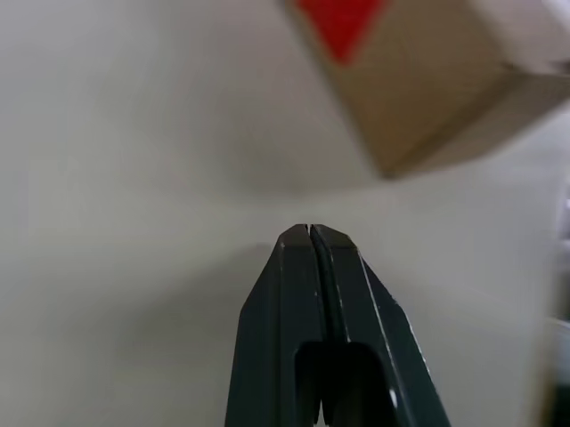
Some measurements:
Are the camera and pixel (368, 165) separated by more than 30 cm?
nope
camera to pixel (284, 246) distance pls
7.5 cm
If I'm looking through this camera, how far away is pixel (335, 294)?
6.5 cm
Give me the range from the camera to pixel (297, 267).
6.9 cm
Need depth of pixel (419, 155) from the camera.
12.2 cm
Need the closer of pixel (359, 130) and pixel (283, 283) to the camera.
pixel (283, 283)
